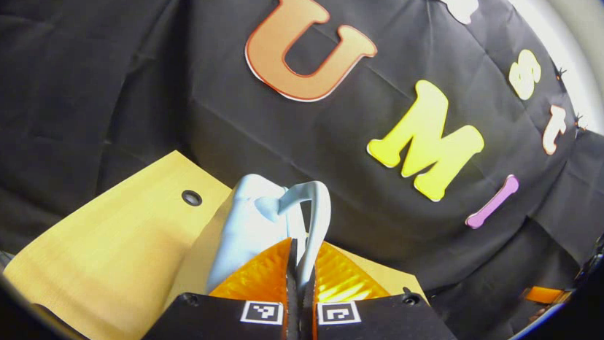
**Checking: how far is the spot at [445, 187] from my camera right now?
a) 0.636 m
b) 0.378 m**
a

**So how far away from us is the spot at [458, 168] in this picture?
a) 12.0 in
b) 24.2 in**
b

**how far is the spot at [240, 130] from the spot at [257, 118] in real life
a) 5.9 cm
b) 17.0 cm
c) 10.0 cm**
a

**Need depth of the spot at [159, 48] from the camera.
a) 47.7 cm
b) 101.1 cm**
a

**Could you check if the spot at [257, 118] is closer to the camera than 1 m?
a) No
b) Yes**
b

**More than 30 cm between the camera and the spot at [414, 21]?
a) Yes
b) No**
a

